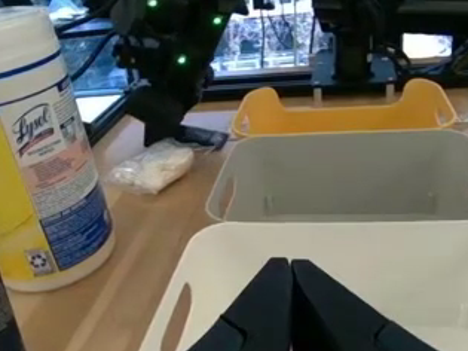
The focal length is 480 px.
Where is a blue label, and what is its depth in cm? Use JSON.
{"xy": [78, 228], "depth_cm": 39.4}
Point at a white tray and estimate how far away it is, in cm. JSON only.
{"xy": [450, 277], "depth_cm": 28.9}
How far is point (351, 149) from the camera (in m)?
0.405
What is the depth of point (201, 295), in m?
0.296
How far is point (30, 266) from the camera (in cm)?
38.7
